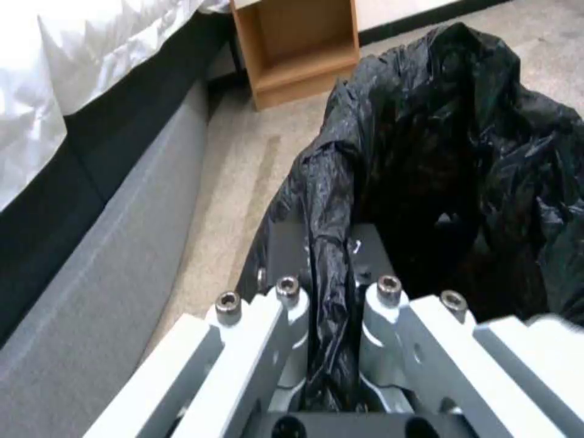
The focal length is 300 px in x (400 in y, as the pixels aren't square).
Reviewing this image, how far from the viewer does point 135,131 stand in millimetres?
609

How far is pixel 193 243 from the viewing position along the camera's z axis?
27.73 inches

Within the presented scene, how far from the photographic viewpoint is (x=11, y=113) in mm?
319

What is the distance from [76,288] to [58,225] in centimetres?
7.5

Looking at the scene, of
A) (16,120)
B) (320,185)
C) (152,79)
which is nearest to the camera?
(320,185)

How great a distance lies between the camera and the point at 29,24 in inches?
13.60

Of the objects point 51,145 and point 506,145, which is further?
point 51,145

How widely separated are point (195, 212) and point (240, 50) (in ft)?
2.470

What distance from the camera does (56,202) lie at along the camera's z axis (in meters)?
0.424

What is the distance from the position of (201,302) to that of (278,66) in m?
0.834

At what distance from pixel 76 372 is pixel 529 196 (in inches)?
20.64

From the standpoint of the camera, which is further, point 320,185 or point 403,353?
point 320,185

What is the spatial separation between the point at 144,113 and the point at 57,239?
11.47 inches

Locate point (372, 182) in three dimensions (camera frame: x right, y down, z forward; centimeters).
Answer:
(4.2, -1.4, 15.7)

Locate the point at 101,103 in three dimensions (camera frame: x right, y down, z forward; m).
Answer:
(-0.334, -0.150, 0.513)

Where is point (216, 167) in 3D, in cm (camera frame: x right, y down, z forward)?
(-23.4, -11.6, 92.1)

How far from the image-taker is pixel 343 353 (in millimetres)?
98

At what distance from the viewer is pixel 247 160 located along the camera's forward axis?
89.9 cm

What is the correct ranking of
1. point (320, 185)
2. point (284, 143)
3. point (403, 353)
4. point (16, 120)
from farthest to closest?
point (284, 143)
point (16, 120)
point (320, 185)
point (403, 353)

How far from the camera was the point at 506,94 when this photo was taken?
0.157 m

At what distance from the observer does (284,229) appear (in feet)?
0.391

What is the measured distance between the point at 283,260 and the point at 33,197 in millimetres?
445

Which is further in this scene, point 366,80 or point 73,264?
point 73,264
